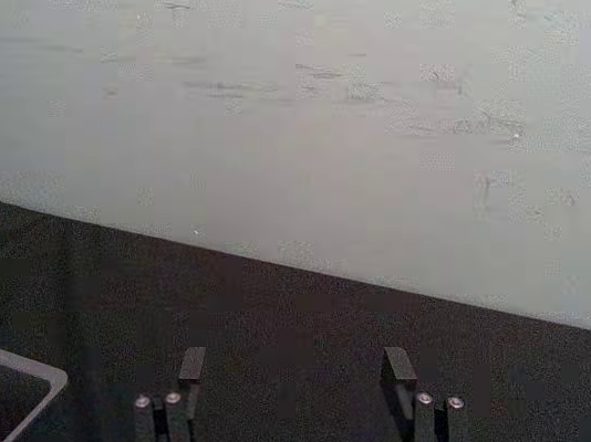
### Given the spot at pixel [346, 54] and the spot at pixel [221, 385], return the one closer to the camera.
The spot at pixel [221, 385].

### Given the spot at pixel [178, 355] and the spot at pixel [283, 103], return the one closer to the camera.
The spot at pixel [178, 355].

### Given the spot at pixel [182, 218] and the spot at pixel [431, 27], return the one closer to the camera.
The spot at pixel [431, 27].

